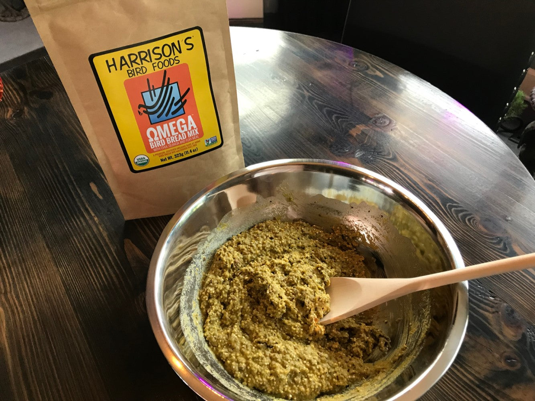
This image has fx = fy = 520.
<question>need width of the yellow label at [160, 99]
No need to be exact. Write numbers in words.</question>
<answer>Nine centimetres.</answer>
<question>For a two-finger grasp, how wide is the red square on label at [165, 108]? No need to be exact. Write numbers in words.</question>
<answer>Seven centimetres.</answer>
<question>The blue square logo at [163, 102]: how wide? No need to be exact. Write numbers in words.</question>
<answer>Three centimetres.</answer>
